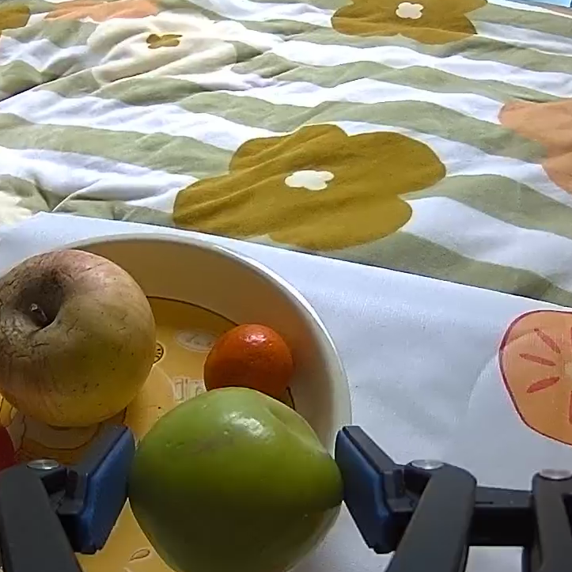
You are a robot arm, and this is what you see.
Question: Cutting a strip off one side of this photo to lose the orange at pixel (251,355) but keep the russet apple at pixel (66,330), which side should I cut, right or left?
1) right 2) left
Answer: 1) right

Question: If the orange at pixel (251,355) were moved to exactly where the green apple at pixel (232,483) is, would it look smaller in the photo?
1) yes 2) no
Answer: 2) no

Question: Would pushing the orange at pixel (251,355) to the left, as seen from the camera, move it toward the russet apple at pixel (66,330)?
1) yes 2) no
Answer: 1) yes

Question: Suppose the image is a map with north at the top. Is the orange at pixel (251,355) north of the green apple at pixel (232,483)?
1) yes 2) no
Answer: 1) yes

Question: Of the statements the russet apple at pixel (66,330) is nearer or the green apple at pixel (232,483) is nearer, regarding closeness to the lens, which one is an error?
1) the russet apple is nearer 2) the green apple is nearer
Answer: 1) the russet apple is nearer

